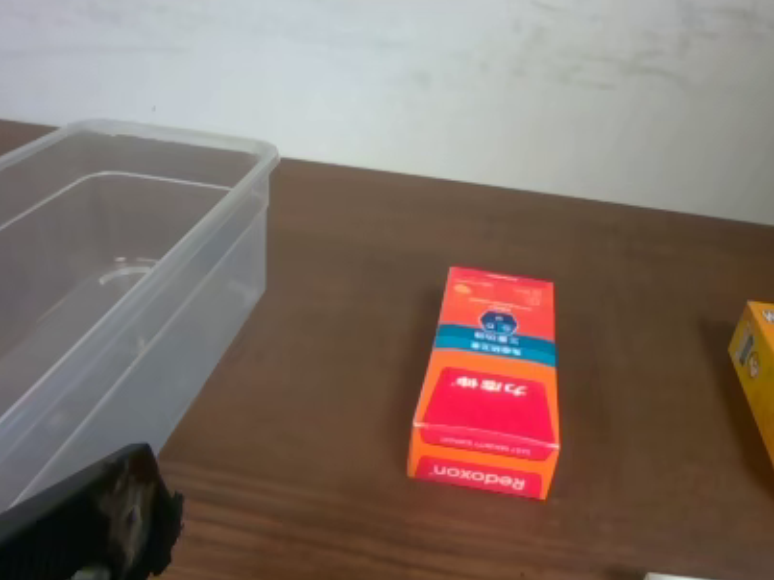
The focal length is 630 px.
[INFO] the box at (486, 427)_width: 0.065 m
[INFO] the container at (58, 281) depth (from camera): 0.385 m
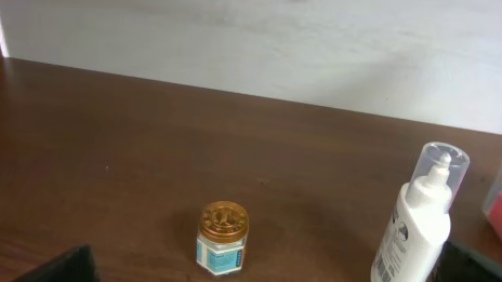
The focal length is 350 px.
[INFO] the jar_width: 0.037 m
[INFO] the jar depth (from camera): 0.276 m
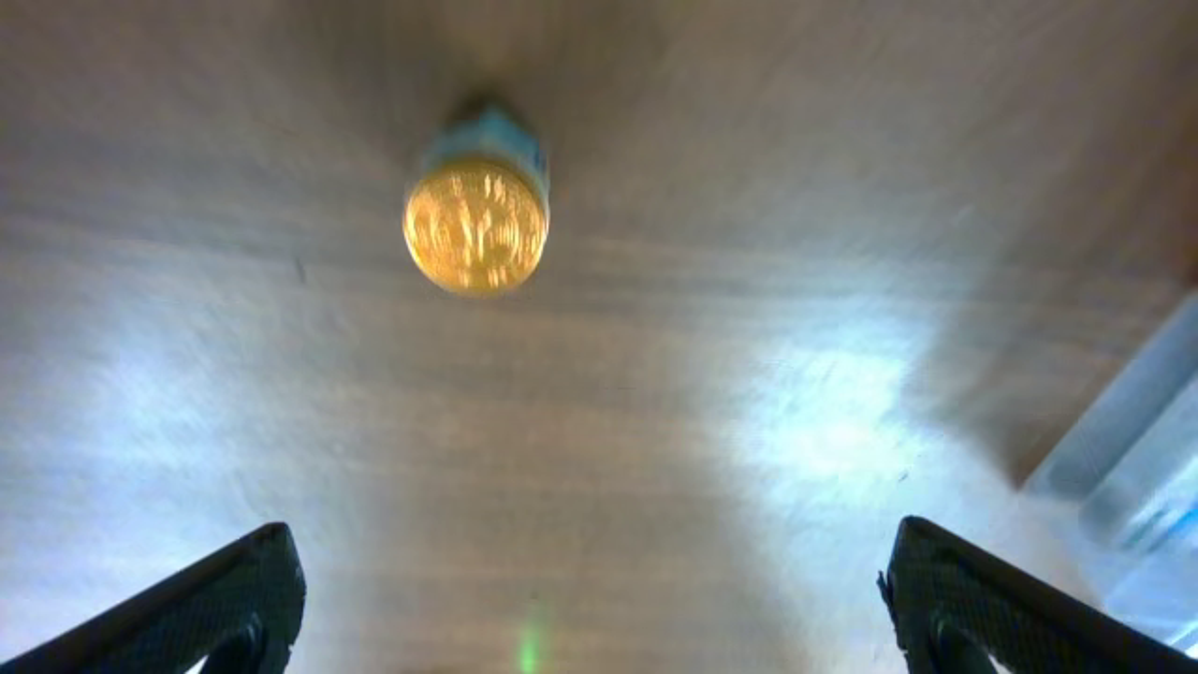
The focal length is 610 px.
[INFO] the gold cap_width: 0.038 m
[INFO] the gold cap depth (from camera): 0.167 m
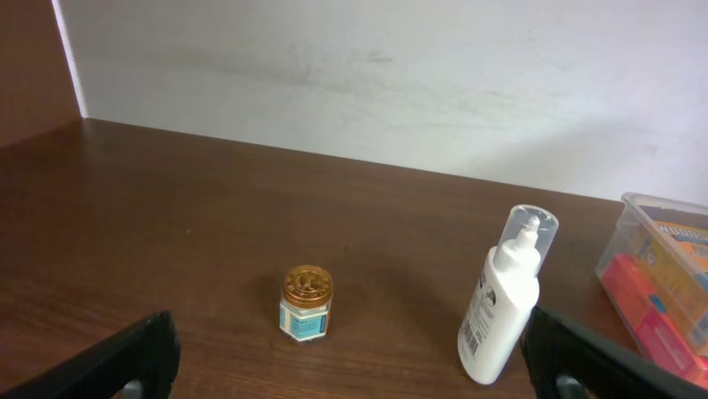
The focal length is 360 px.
[INFO] the small gold-lidded jar_width: 0.037 m
[INFO] the small gold-lidded jar depth (from camera): 0.276 m
